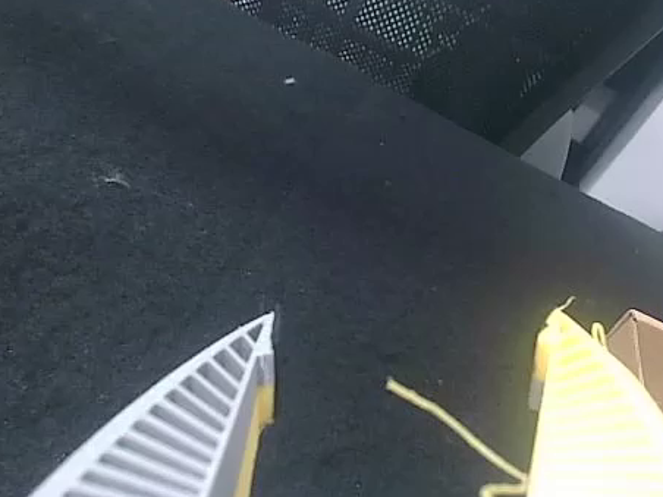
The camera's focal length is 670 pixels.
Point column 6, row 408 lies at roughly 21.1 centimetres from the camera.
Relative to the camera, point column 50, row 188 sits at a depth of 27.4 centimetres.
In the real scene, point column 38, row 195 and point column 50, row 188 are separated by 0.6 centimetres, point to point.
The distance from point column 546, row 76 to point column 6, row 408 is 37.7 centimetres.
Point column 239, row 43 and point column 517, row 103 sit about 20.1 centimetres from each other.
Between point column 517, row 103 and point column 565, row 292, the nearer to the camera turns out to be point column 565, row 292.
